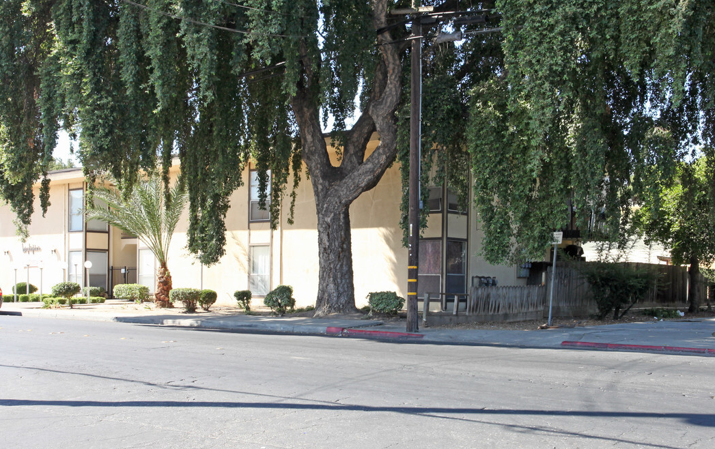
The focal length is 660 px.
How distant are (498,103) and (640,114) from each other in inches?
161

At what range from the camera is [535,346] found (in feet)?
50.9

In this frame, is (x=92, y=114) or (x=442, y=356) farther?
(x=92, y=114)

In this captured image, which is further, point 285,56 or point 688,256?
point 688,256

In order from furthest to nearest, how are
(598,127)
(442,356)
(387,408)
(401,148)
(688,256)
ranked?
(688,256) > (401,148) > (598,127) > (442,356) > (387,408)

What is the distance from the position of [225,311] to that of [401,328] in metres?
9.93

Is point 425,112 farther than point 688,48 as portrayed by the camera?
Yes

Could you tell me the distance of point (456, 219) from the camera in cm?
2482

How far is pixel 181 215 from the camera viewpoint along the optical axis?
31557 mm

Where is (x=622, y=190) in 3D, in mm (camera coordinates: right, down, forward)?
(7480, -978, 18775)

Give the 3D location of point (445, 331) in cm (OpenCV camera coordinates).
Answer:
(239, 293, 1806)

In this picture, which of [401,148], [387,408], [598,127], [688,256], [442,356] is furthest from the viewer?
[688,256]

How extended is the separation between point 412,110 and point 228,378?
10.3 metres

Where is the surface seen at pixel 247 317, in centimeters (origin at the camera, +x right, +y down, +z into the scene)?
(-382, 324, 2284)

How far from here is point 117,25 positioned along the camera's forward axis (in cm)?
2048

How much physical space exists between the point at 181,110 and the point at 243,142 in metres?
2.87

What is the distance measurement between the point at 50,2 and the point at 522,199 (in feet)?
53.7

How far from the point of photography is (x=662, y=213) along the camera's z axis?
91.9ft

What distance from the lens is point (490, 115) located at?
56.4ft

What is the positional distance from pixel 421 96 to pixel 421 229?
4.43 meters

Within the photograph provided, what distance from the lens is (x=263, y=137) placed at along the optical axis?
2252 centimetres

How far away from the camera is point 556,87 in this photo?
630 inches

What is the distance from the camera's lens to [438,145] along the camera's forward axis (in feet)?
64.3
